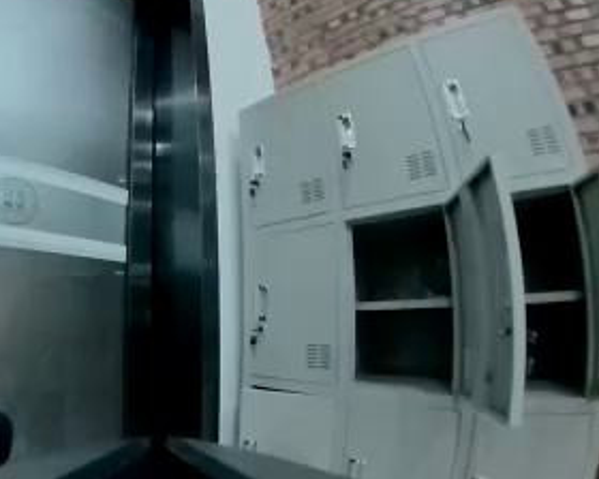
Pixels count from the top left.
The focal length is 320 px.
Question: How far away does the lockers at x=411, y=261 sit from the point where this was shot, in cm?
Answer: Approx. 92 cm.

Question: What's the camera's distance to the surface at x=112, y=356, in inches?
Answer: Approx. 31 in.

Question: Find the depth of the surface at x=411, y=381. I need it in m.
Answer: Approx. 0.90 m.

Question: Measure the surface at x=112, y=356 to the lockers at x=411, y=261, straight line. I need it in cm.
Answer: Approx. 87 cm.

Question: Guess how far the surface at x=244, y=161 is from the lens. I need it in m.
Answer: Approx. 1.09 m.

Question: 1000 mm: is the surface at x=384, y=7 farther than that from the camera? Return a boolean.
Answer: True

